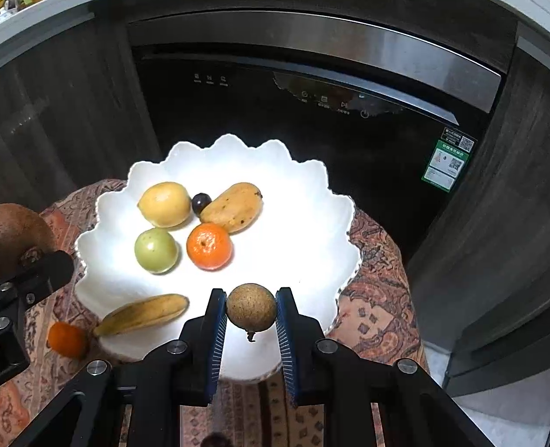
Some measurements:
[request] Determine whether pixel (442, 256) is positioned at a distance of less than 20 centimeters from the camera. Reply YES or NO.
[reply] NO.
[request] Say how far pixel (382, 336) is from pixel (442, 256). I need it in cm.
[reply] Around 23.6 centimeters, point to point.
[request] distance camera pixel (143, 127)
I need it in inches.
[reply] The camera is 21.8 inches from pixel (143, 127).
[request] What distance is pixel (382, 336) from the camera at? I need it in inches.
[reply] Close to 9.5 inches.
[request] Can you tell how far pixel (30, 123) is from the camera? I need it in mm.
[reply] I'd estimate 305 millimeters.
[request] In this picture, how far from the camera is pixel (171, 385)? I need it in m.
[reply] Maybe 0.059 meters.
